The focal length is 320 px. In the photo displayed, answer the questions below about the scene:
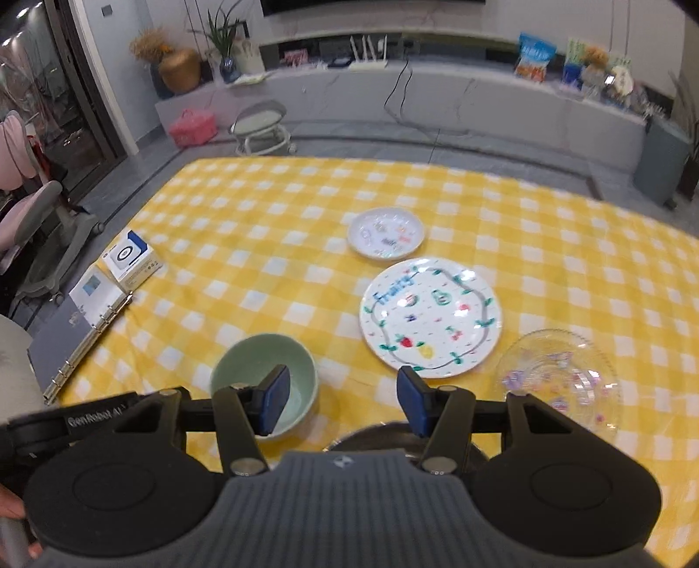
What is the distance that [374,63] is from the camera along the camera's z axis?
132.6cm

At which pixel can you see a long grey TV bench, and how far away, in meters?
[437,100], 1.278 meters

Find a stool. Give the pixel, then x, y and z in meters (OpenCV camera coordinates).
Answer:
(262, 126), at (-0.357, -0.734, 1.275)

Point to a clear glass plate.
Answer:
(564, 380)

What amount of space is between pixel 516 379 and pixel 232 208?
0.46 m

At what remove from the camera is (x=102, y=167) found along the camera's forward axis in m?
1.82

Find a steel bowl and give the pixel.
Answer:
(393,437)

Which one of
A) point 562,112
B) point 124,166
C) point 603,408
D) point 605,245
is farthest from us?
point 124,166

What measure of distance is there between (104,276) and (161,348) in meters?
0.18

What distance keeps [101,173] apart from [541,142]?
2.80 meters

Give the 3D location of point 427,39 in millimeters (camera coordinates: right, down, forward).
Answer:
(417, -1279, 1238)

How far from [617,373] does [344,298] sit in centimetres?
30.9

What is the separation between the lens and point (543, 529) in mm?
35

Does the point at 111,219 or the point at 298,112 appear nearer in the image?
the point at 111,219

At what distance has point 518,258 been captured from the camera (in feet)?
1.15

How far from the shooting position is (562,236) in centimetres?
36.3

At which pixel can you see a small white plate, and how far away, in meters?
[387, 233], 0.397 meters

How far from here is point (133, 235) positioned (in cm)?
44.7

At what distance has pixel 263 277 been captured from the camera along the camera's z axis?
0.38 meters

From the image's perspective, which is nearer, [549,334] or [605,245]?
[549,334]

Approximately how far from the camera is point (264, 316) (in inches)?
13.69

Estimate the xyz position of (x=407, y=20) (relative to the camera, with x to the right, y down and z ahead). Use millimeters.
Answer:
(312, -1353, 1176)
